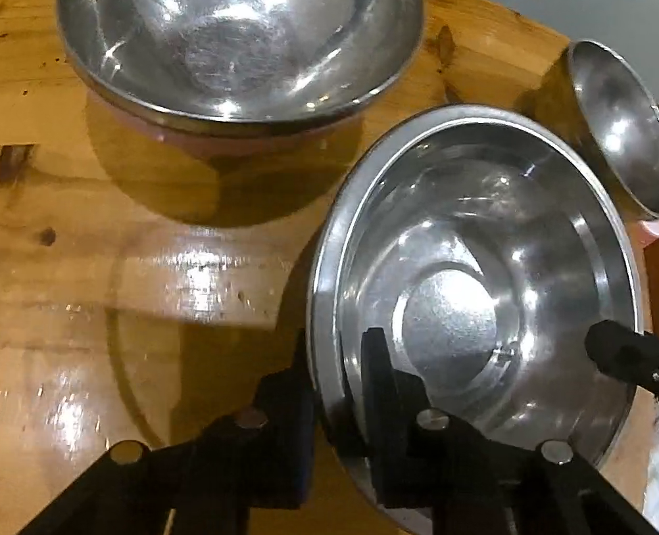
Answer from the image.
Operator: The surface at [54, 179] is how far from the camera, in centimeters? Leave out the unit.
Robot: 12.6
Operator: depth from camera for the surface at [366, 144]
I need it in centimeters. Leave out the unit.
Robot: 16.9
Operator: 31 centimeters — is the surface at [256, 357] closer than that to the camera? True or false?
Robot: True
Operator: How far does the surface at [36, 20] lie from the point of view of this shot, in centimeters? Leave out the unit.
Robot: 12.9
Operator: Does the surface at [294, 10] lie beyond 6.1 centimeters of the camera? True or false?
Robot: True
